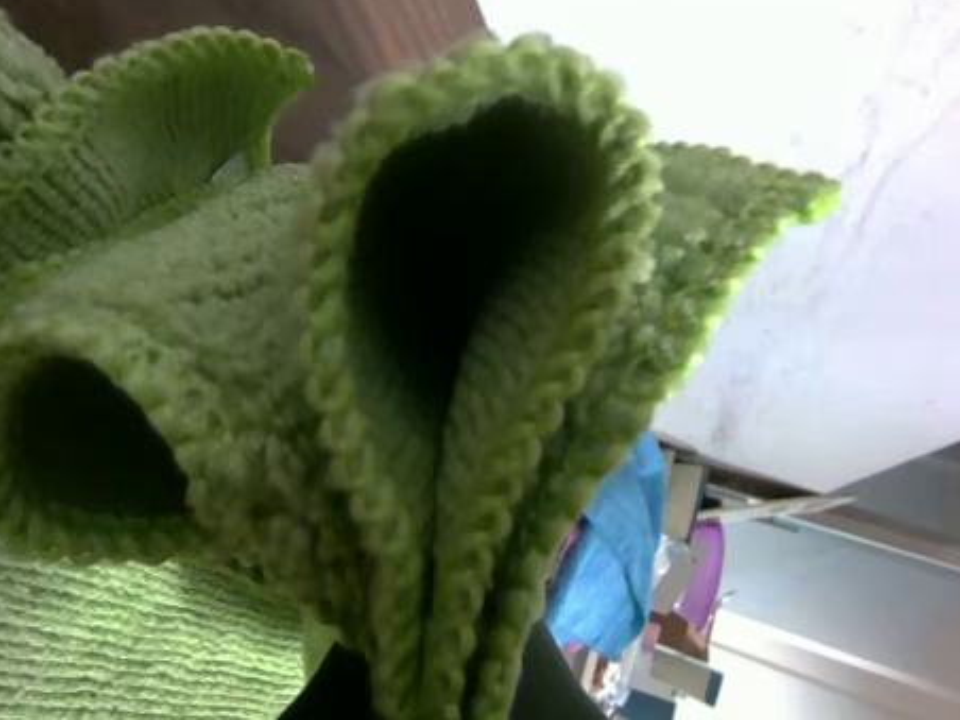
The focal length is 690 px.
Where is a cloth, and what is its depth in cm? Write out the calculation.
Location: (600, 595)
Edges: (584, 641), (662, 455)
Size in the image = sqrt((662 - 584)^2 + (641 - 455)^2) = 202 px
Real size ≈ 20.7 cm
Distance = focal length * real size / size in the image = 690 * 20.7 / 202 = 70.7 cm
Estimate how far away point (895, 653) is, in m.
2.780
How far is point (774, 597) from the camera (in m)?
2.961
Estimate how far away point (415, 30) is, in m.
0.206
